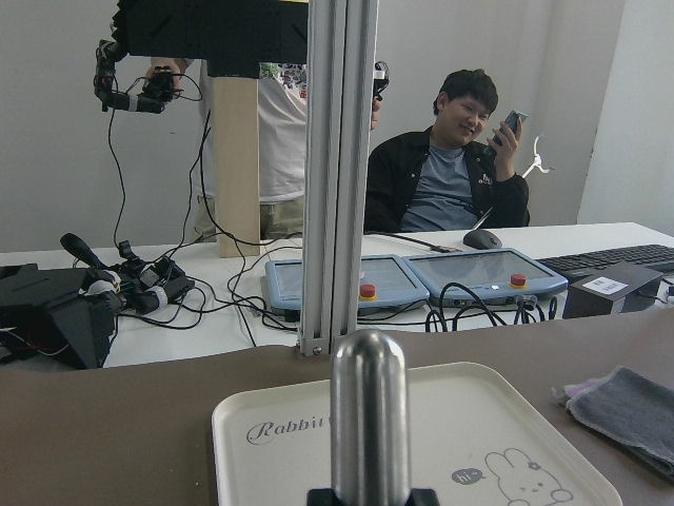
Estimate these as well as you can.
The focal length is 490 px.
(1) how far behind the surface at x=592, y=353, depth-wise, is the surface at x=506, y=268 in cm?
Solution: Roughly 34.0 cm
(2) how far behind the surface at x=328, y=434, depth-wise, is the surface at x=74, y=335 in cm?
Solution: Roughly 13.1 cm
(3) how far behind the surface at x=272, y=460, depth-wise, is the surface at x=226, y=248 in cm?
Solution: Roughly 52.0 cm
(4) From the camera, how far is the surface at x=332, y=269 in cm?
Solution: Roughly 51.4 cm
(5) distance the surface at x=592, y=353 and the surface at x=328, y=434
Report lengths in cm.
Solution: Roughly 37.6 cm
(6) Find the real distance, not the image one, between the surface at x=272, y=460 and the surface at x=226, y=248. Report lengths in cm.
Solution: Roughly 58.4 cm
